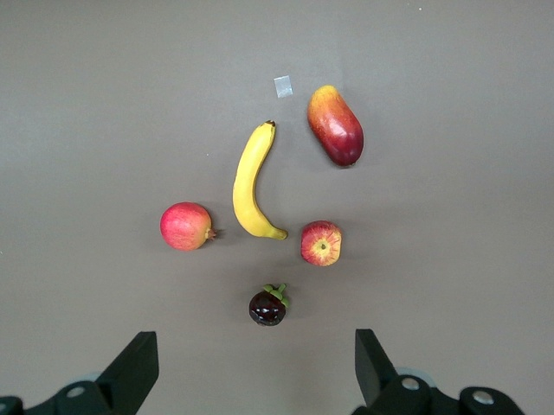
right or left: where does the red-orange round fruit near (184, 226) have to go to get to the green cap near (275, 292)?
Right.

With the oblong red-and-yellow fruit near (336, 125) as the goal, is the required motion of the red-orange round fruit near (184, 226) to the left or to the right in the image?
Right.

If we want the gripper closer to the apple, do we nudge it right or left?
Right.

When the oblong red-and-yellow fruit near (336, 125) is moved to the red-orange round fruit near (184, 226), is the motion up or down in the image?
Down.

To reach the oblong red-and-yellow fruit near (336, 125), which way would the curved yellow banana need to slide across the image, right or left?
Right.

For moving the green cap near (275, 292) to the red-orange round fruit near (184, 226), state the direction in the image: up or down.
Up.

